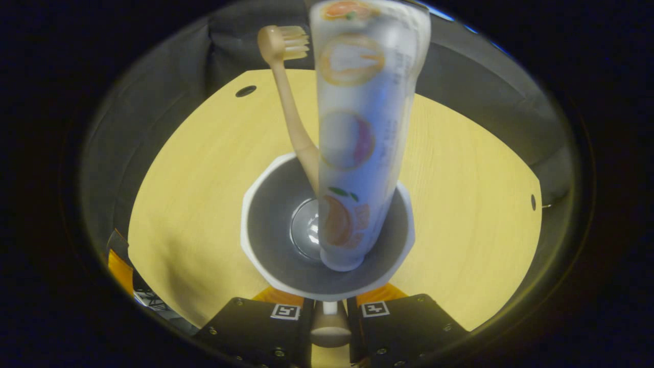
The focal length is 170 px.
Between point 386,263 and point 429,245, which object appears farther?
point 429,245

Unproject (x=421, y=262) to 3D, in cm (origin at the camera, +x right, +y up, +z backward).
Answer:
(13.6, -12.3, -19.0)

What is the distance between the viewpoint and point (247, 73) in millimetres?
388

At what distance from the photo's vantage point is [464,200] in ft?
0.714

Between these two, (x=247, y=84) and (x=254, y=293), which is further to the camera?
(x=247, y=84)

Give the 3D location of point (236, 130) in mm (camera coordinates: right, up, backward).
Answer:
(-186, 133, -279)

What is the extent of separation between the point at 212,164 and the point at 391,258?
0.320 meters

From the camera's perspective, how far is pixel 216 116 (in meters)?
0.303

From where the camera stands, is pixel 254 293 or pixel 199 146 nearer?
pixel 254 293

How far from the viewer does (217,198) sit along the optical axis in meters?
0.229

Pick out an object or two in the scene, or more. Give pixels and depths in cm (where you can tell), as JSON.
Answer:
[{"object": "toothbrush", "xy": [291, 102]}, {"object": "cup", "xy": [276, 214]}, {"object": "desk", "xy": [460, 204], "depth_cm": 21.6}]

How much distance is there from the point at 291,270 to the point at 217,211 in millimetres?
216

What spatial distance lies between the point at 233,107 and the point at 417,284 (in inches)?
21.59

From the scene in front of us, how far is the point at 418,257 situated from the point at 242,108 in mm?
475

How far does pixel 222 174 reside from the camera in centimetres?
24.4

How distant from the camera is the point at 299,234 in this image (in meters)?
0.118

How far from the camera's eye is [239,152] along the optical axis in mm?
259

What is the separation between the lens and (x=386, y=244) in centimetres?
7.7
